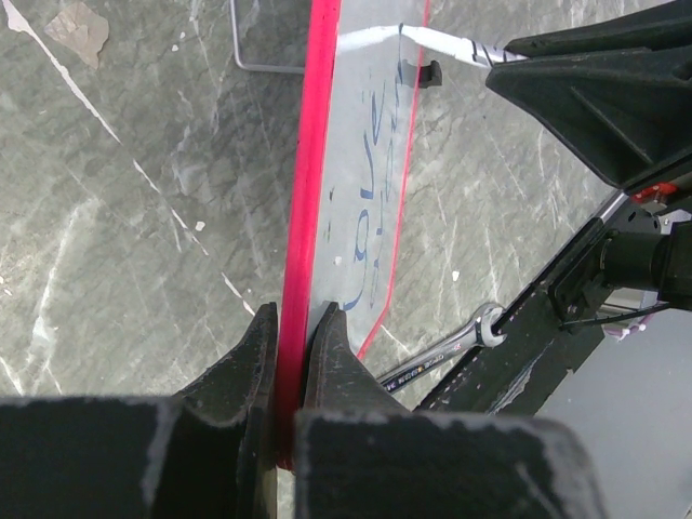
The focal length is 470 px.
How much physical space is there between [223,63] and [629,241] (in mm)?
452

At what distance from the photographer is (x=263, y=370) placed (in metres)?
0.094

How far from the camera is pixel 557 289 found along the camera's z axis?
511mm

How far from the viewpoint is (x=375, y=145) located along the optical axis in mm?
192

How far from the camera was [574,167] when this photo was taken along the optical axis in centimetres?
52.5

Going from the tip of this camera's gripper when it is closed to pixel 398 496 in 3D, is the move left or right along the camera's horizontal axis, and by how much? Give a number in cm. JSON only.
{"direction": "right", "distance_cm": 1.8}

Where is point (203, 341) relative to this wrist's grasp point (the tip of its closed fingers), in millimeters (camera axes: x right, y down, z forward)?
(-90, 41, 187)

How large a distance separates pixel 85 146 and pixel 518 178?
39.2 cm

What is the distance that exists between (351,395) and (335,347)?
0.087 ft

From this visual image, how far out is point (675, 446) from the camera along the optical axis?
0.681 meters

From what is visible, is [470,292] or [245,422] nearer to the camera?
[245,422]

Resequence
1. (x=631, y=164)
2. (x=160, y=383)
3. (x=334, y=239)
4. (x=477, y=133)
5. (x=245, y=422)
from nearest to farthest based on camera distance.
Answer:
1. (x=245, y=422)
2. (x=334, y=239)
3. (x=631, y=164)
4. (x=160, y=383)
5. (x=477, y=133)

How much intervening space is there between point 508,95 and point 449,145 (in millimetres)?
213

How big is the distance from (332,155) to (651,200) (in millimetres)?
165

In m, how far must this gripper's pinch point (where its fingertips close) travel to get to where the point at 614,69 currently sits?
0.154

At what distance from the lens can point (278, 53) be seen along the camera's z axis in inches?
13.58

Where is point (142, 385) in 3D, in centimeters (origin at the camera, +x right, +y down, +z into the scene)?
(-14.2, 8.8, 31.7)

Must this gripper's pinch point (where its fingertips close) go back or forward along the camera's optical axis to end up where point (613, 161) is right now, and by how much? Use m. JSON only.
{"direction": "forward", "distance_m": 0.068}

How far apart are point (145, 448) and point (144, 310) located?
0.308m

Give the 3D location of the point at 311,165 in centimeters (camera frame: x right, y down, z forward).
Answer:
(-0.8, -2.2, 10.9)

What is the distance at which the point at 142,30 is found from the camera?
0.975 ft

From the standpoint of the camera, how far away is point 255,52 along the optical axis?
0.336m

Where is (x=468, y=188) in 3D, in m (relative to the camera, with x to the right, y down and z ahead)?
(0.116, -0.067, 0.451)

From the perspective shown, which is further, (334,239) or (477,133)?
(477,133)

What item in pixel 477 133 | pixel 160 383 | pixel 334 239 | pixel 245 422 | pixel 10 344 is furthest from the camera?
pixel 477 133

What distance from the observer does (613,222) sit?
1.815ft

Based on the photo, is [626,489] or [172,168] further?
[626,489]
